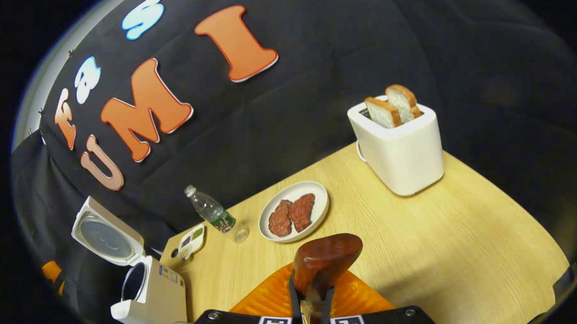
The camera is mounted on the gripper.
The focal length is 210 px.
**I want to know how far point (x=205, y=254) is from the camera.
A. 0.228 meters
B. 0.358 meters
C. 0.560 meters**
C.

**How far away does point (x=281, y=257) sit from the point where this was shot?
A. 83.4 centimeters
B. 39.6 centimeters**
B.

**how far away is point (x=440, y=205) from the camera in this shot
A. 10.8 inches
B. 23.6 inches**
A.

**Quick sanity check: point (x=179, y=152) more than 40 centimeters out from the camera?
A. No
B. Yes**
B.

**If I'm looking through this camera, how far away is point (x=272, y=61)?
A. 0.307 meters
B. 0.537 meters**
B.

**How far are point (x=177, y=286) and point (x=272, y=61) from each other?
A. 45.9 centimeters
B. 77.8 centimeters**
B.

